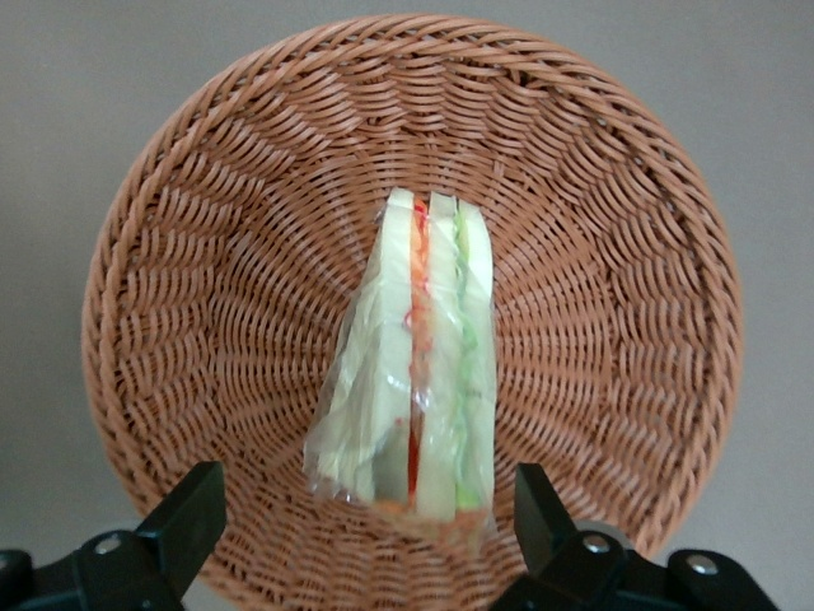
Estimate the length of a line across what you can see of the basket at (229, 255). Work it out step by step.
Actual size: about 29.0 cm
Opposite edges: (83, 313), (740, 313)
Size in pixels = 740 - 83 = 657 px
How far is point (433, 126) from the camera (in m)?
0.240
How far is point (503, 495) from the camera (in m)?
0.273
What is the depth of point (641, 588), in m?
0.097
